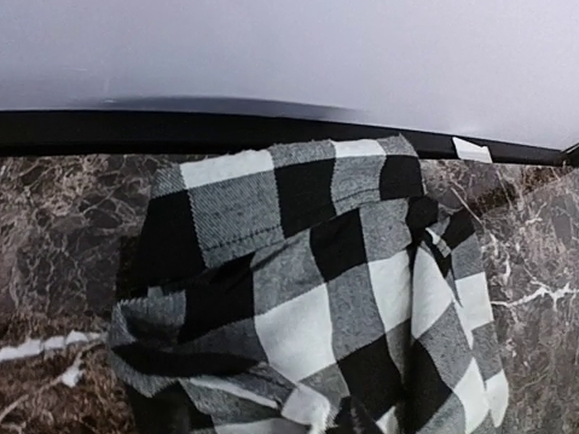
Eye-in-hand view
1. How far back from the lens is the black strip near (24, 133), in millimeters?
170mm.
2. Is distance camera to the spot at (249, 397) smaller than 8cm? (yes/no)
No.
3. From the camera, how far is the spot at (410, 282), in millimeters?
233mm.
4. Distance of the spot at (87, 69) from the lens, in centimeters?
16.6cm.
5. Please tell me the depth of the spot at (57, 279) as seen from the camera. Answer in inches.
5.8in.
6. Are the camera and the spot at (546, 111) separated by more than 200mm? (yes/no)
Yes.
